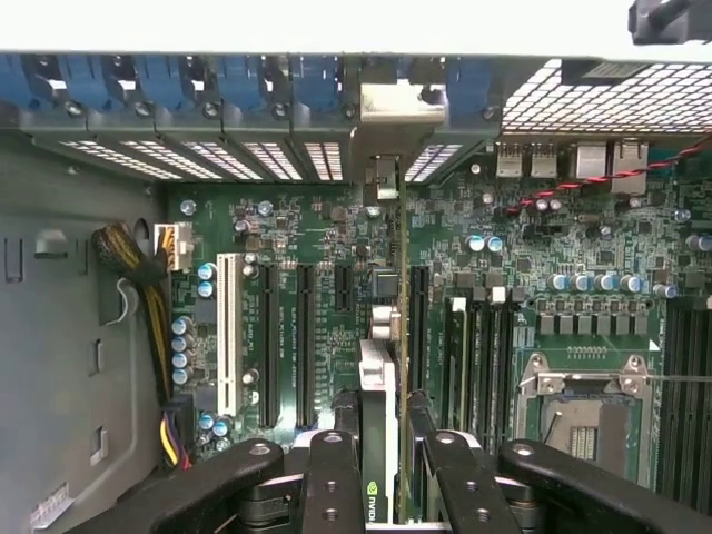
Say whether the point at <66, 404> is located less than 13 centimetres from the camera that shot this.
No

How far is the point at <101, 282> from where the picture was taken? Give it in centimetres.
18.7 centimetres

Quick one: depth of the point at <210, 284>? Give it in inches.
9.3 inches

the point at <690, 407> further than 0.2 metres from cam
Yes

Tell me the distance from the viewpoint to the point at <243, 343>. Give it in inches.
9.6 inches

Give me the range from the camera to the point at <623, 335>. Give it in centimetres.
24.4 centimetres

